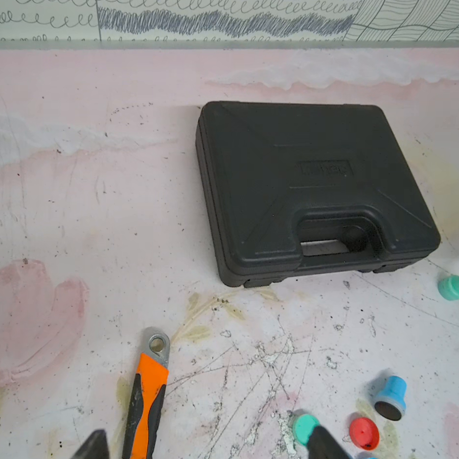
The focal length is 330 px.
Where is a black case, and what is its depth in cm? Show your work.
Position in the image: (305, 172)
Edge pixels: (308, 105), (327, 271)
Apparent span = √((327 - 308)² + (271 - 105)²) = 167 px
Physical span ≈ 18.3 cm
Distance = focal length · physical span / apparent span = 330 · 18.3 / 167 = 36.2 cm
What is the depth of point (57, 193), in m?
0.352
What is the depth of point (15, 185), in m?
0.346
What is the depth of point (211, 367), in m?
0.312
